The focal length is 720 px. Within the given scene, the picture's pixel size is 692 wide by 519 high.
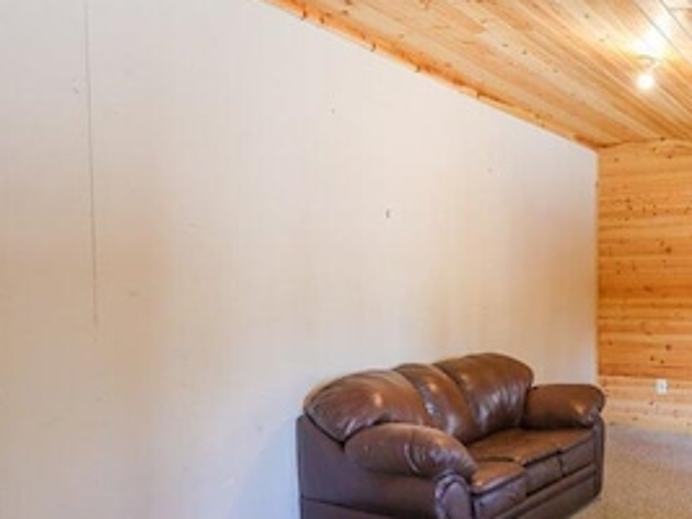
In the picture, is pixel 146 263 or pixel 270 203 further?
pixel 270 203

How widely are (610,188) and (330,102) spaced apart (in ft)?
13.1

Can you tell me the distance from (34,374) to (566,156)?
5139mm

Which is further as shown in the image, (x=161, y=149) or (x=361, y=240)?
(x=361, y=240)

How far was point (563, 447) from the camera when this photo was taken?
3.77m

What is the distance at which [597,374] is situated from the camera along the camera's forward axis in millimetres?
6832

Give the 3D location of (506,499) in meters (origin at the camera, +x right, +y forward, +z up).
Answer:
(0.76, 3.19, -1.12)

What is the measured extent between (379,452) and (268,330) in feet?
2.66

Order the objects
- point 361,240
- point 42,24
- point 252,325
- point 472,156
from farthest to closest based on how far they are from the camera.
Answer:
1. point 472,156
2. point 361,240
3. point 252,325
4. point 42,24

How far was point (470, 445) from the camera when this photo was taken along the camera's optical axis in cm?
391

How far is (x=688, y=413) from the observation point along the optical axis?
624 cm

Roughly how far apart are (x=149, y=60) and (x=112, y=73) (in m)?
0.18

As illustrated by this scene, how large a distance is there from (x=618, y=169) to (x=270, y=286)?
15.1 feet

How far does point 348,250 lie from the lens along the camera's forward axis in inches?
158

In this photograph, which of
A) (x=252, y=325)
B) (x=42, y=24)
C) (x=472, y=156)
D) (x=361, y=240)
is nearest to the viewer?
(x=42, y=24)

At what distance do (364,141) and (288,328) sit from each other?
3.99 ft

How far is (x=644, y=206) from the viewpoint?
6.66 metres

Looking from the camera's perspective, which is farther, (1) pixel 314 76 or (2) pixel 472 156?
(2) pixel 472 156

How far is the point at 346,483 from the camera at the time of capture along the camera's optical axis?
3.30m

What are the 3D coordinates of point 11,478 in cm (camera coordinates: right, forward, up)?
(-110, 254, -75)

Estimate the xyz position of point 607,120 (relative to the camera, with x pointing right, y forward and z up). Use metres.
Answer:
(2.18, 5.83, 1.13)

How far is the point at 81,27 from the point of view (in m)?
2.90

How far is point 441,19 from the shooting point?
3.76 metres
